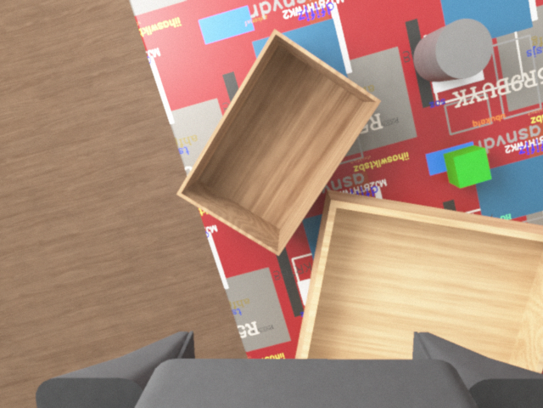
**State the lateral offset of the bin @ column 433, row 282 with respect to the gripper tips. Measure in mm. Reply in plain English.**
Relative to the jaws, the side-to-side position of the bin @ column 433, row 282 is 154 mm right.

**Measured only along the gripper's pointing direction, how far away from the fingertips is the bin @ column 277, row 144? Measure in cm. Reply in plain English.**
The axial distance from the jaws to the bin @ column 277, row 144 is 35.1 cm.

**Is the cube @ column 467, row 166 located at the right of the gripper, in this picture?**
Yes

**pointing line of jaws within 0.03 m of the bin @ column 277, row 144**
No

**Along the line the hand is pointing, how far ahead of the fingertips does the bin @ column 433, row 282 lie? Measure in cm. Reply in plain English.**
Along the gripper's pointing direction, the bin @ column 433, row 282 lies ahead of the fingertips by 35.3 cm.

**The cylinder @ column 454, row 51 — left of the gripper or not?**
No

